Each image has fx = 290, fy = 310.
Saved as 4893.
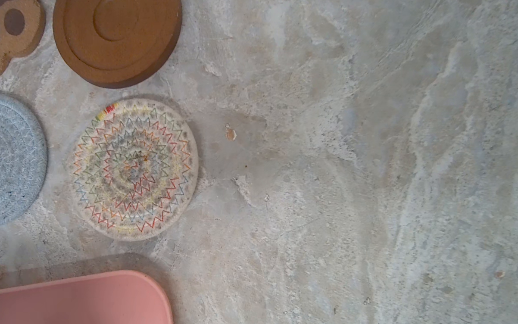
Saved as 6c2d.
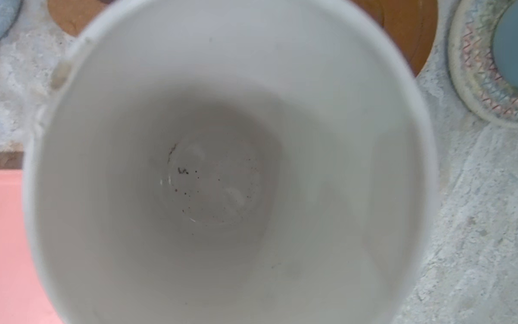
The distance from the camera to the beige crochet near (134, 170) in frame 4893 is 216 mm.
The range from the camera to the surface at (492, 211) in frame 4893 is 225 mm.
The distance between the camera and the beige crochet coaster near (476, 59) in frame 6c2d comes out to 237 mm.
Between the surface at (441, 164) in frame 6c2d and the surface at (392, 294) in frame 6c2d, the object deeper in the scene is the surface at (441, 164) in frame 6c2d.
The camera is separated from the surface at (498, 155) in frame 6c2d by 249 mm.
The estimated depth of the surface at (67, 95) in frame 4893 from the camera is 232 mm.
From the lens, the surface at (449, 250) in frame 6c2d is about 242 mm away.
